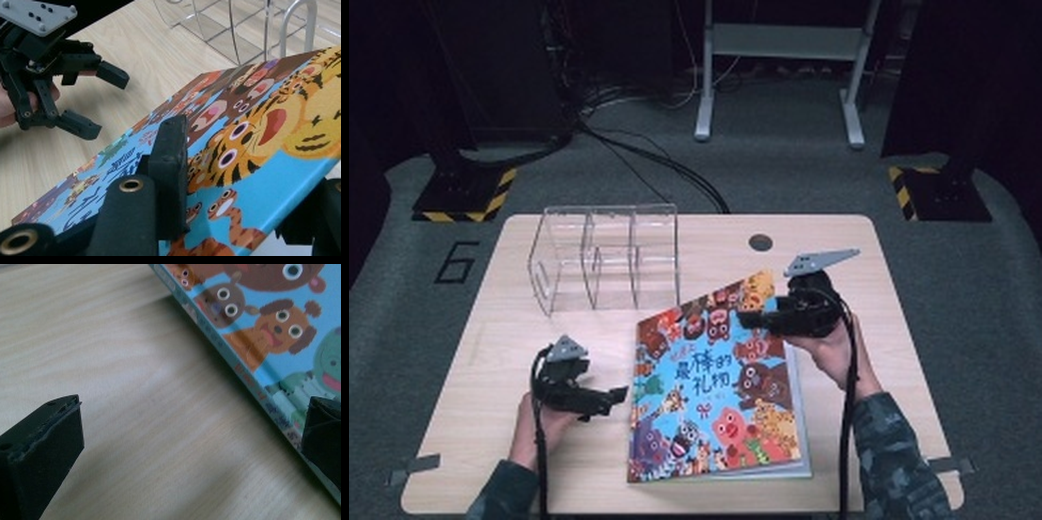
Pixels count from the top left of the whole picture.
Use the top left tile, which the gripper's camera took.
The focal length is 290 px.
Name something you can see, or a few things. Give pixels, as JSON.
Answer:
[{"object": "cover", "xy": [287, 128]}]

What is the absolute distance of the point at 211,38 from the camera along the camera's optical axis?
0.399 metres

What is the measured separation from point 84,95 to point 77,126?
0.136 metres

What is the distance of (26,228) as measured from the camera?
67mm

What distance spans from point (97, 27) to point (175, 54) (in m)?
0.198

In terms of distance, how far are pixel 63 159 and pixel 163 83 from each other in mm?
155

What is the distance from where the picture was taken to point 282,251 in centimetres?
21.5

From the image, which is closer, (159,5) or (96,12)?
(159,5)

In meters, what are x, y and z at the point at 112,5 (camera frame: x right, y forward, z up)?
(-0.167, 0.835, 0.353)

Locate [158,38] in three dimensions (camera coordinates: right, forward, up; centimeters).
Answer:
(-1.8, 44.7, 14.0)

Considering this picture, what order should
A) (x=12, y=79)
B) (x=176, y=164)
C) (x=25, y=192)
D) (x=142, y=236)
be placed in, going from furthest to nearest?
(x=25, y=192) → (x=12, y=79) → (x=176, y=164) → (x=142, y=236)

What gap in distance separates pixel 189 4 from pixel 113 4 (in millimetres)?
469

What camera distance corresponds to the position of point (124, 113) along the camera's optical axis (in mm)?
370

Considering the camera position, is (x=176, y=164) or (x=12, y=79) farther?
(x=12, y=79)

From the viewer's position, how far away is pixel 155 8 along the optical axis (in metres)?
0.505

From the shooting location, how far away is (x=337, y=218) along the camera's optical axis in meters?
0.062

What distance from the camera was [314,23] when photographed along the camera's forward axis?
22.7 cm

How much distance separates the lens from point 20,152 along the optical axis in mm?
386
